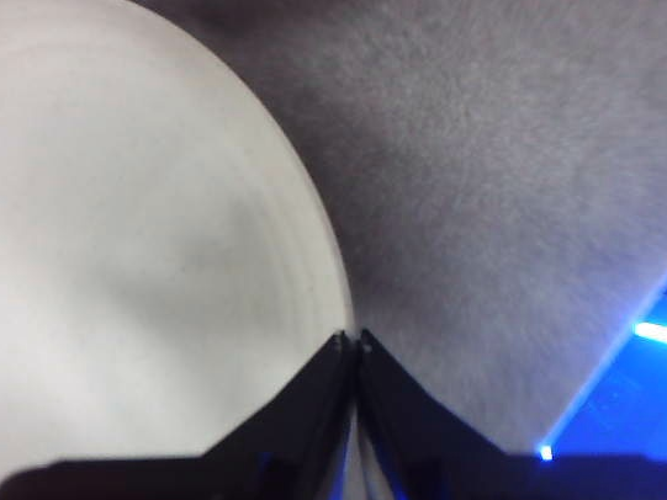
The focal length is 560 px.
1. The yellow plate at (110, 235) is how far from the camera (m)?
0.174 meters
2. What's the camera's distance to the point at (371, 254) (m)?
0.197 meters
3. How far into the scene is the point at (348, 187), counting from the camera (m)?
0.198 meters
